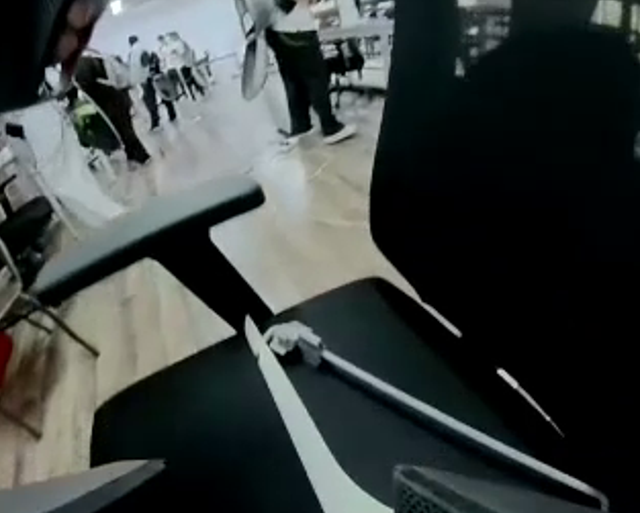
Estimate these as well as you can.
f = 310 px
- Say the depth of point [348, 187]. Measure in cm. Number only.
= 170.6
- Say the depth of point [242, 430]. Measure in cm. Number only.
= 27.1
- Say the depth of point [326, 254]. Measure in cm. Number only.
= 126.2
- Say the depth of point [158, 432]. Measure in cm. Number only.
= 27.5
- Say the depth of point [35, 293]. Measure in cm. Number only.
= 20.9
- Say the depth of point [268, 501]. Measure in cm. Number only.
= 21.3
